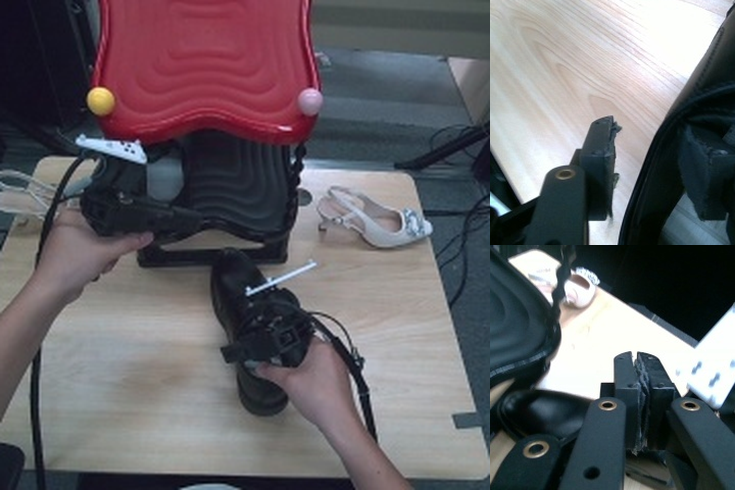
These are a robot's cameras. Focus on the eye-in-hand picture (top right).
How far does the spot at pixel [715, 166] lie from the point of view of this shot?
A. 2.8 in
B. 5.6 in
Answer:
A
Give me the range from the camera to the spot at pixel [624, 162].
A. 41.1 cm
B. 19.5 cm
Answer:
B
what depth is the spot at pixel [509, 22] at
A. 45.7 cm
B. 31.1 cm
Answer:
B
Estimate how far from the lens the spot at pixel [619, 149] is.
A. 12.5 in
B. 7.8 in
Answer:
B
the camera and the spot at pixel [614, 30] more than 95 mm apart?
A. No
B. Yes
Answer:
B
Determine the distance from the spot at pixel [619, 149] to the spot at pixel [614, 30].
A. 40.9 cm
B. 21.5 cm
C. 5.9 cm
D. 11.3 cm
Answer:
D
